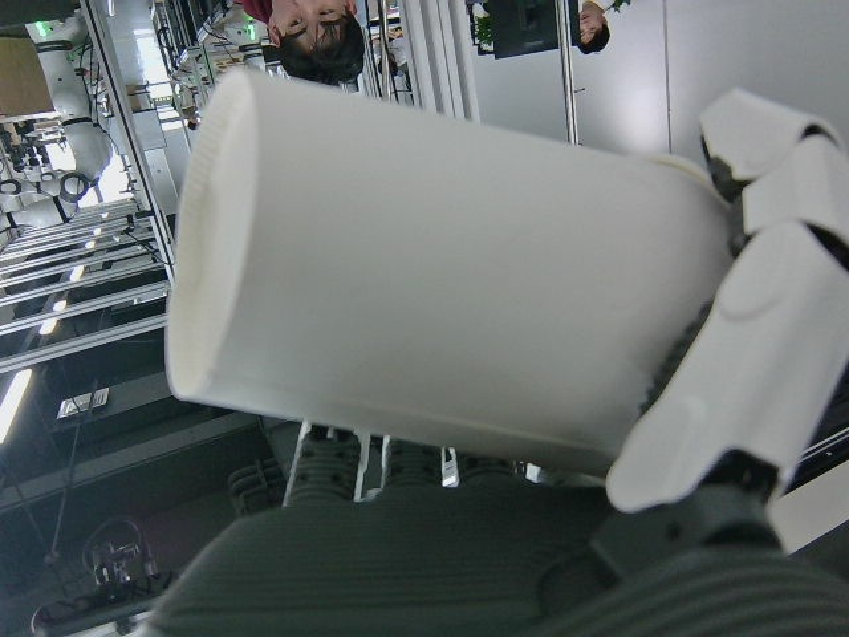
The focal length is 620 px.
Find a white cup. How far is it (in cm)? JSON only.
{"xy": [405, 272], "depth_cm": 11.0}
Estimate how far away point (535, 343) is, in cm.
11.6
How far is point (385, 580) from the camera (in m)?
0.099
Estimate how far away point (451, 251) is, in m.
0.110
